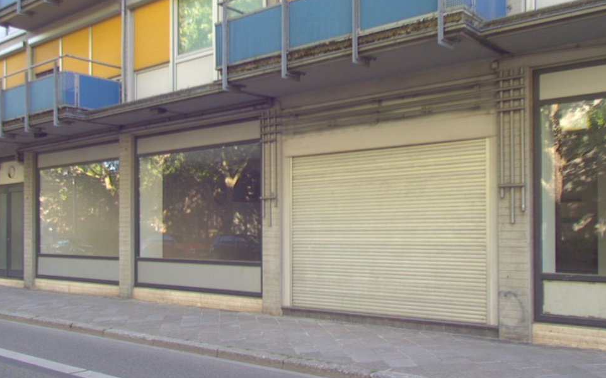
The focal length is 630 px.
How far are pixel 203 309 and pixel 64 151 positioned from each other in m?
5.87

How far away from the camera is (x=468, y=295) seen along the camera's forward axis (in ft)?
28.0

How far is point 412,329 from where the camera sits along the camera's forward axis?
8920 millimetres

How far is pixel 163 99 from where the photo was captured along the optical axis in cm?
1085

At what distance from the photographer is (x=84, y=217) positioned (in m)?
16.4

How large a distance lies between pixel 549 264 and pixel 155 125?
7513 millimetres

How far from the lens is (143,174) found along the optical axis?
13095mm

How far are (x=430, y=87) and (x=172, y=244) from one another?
11.9 metres

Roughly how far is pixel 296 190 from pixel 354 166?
1168 millimetres

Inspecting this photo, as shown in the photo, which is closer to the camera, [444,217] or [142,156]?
[444,217]

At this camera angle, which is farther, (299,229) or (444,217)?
(299,229)

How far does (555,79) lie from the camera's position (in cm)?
805

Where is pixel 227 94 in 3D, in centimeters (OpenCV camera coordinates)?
(-123, -148, 1017)

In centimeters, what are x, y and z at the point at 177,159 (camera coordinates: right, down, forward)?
(-270, -62, 1337)

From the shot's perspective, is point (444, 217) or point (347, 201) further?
point (347, 201)

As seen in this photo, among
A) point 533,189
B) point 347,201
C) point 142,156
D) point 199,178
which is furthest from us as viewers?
point 199,178

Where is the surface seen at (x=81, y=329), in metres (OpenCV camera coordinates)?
(-3.56, 2.19, 9.74)

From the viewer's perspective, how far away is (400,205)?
922cm

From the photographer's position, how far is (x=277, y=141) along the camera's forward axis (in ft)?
34.5

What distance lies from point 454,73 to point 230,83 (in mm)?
3189

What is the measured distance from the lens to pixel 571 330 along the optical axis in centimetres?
776

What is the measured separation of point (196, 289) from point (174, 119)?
3220 mm

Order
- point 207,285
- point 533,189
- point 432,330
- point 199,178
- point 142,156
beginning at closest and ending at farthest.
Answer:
point 533,189
point 432,330
point 207,285
point 142,156
point 199,178
